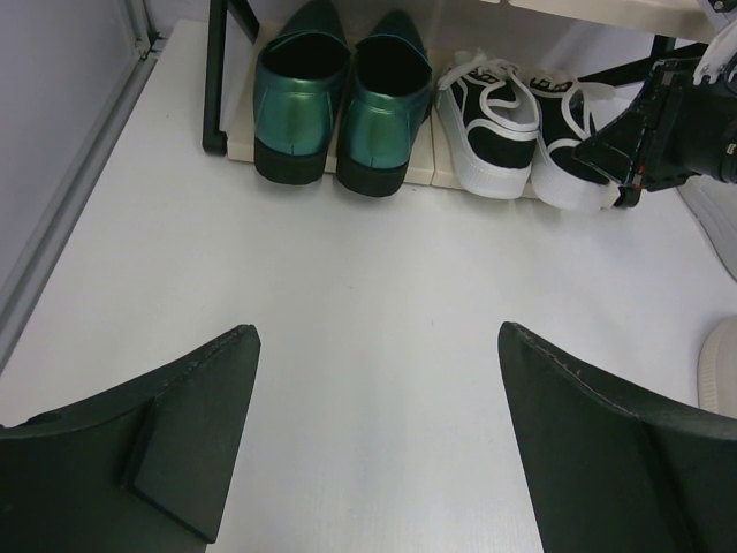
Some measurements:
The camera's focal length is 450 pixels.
Were the wrist camera rolled upside down about its lens axis, would the green shoe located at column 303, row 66 show up to the right or left of the black-and-white sneaker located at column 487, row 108? -> right
If the image were rotated 180 degrees, which side of the black-and-white sneaker would the green shoe be on, right or left? -> right
